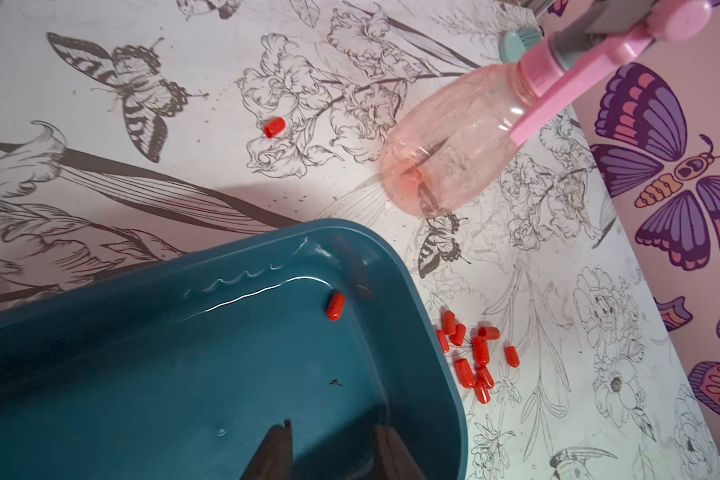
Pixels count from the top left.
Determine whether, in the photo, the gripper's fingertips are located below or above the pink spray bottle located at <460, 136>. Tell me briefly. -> The gripper's fingertips appear below the pink spray bottle located at <460, 136> in the photo.
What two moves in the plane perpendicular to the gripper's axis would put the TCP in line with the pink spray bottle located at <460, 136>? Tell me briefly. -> Move 83 mm right and 70 mm up.
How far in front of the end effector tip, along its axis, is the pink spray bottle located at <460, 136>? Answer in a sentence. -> The forward distance from the fingertips along the gripper's axis to the pink spray bottle located at <460, 136> is 154 mm.
